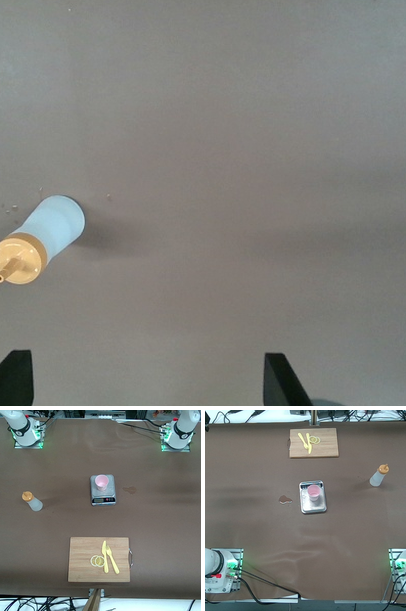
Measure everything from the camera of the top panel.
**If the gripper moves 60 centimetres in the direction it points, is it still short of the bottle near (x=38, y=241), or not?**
No

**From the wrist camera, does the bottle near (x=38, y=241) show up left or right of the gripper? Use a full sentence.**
To reach the bottle near (x=38, y=241), the hand has to go left.

